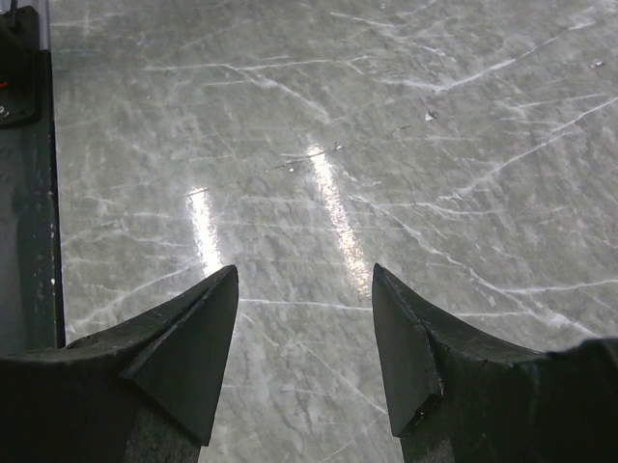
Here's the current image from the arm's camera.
How far does the camera sit from the surface at (551, 330), in meters? -> 0.322 m
Depth estimate for the surface at (368, 261), please. Give it in meters. -> 0.358 m
Which of these two is further from the camera: the surface at (315, 421), the surface at (485, 77)? -> the surface at (485, 77)
how far between the surface at (465, 191) and the surface at (485, 77)
Give it in meters. -> 0.147 m
Depth of the surface at (465, 191) from the viewer, in meters? -> 0.375 m
From where this photo was taken, how far away is the surface at (41, 175), in meters? -> 0.427 m
Can you tell how far the surface at (587, 47) is from the camera, in meters? -> 0.425 m
Checking: how far is the surface at (315, 421) from the surface at (587, 47), in meters? -> 0.490 m
